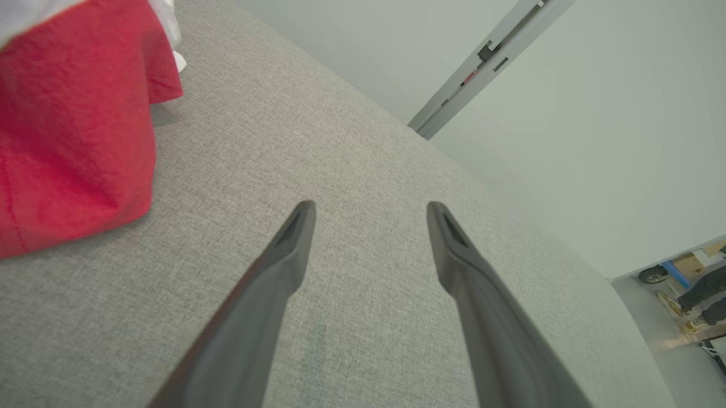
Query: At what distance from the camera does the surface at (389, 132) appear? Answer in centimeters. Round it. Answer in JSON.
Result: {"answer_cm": 35}
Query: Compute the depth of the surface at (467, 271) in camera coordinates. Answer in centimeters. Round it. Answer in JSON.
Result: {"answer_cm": 7}
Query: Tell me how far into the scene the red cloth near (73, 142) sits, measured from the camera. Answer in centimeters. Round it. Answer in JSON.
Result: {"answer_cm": 10}
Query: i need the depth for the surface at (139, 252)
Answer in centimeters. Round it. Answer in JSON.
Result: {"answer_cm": 13}
